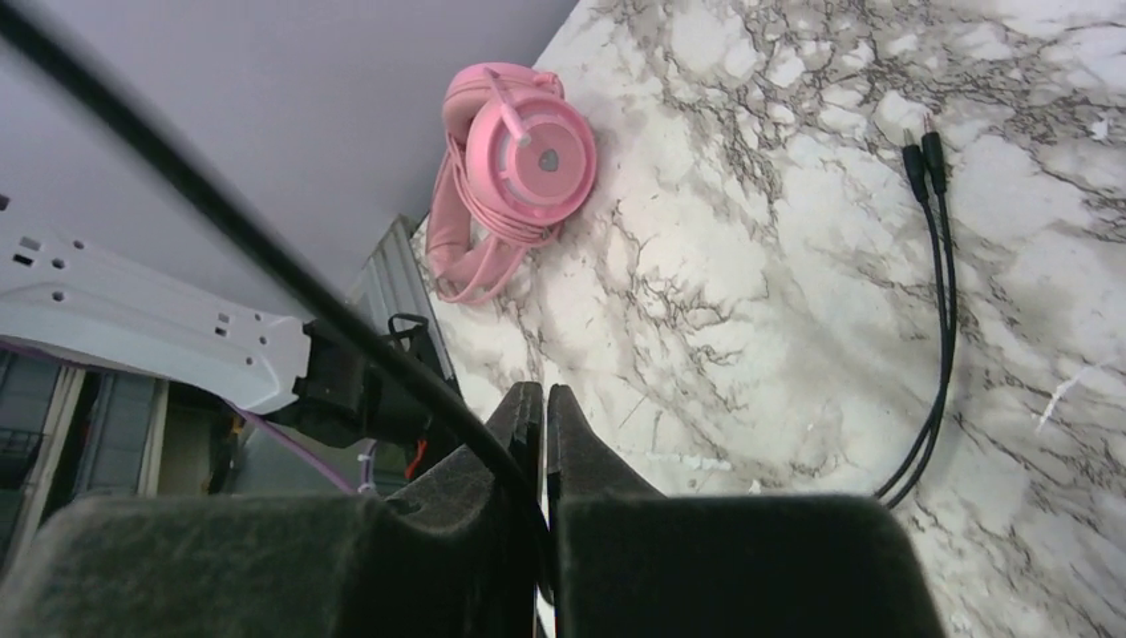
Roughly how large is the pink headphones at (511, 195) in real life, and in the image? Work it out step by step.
Real size ≈ 17.9 cm
Edges: (500, 289), (528, 68)
Size in the image = √((528 − 500)² + (289 − 68)²) = 223 px
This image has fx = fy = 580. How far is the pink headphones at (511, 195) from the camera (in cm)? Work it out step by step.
Depth = focal length × real size ÷ size in the image = 580 × 17.9 ÷ 223 = 46.6 cm
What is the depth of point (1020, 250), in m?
0.254
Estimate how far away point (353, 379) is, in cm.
46.2
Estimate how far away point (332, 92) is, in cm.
60.1
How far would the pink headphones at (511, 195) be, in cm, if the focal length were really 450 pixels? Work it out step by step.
Depth = focal length × real size ÷ size in the image = 450 × 17.9 ÷ 223 = 36.1 cm
